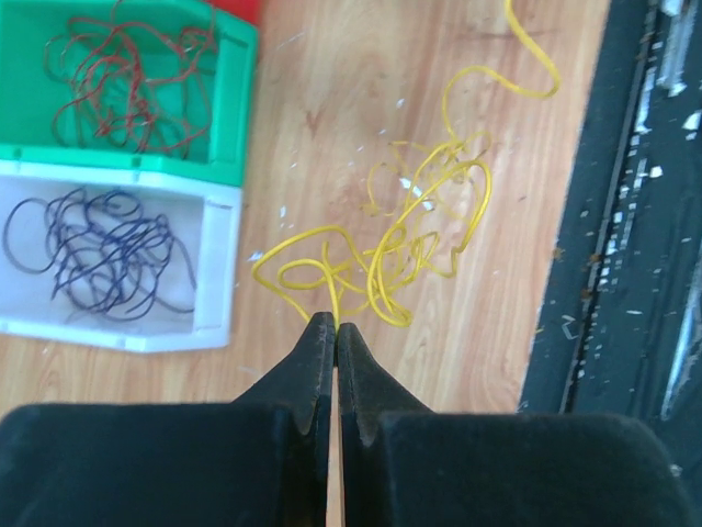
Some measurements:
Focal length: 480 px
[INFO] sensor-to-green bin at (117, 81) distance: 39cm
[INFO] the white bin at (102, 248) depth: 39cm
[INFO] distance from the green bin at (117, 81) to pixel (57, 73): 5cm
